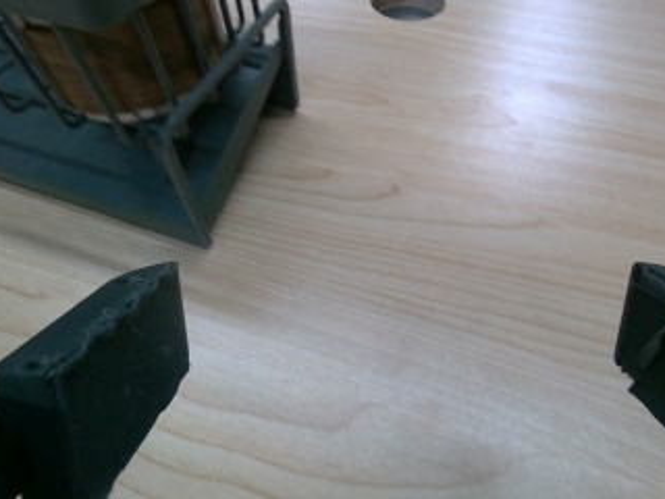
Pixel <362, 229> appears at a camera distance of 19.5 centimetres.
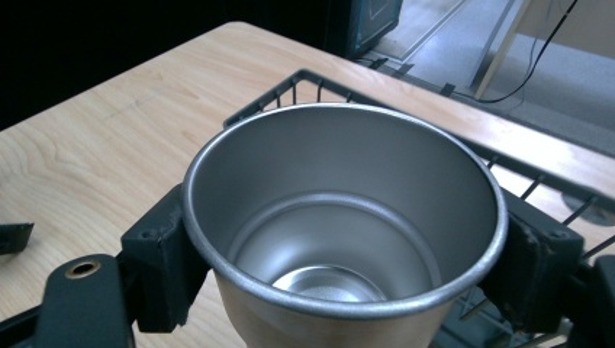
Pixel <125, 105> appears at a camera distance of 38.5 centimetres.
